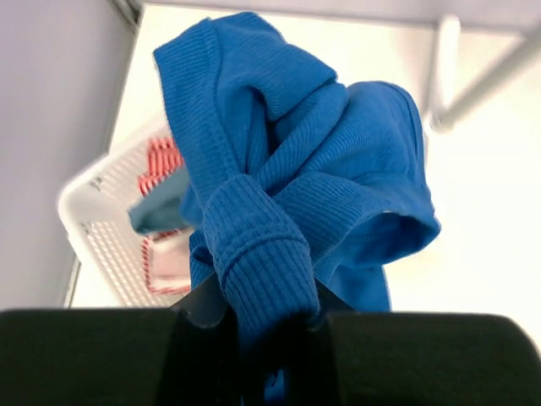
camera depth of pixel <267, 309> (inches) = 2.7
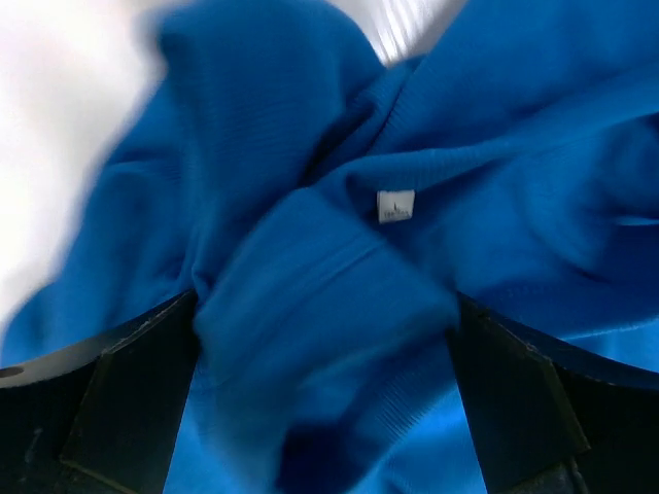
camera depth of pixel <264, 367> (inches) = 4.7
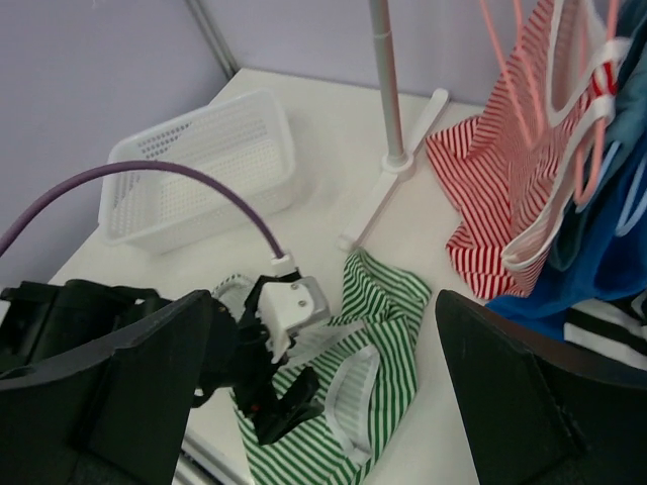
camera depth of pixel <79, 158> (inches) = 30.9
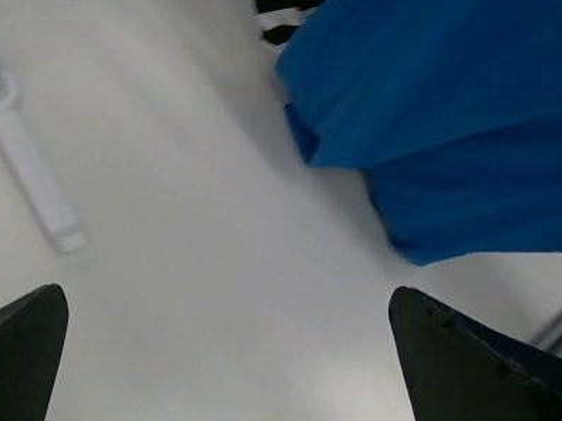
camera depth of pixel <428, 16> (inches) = 16.5
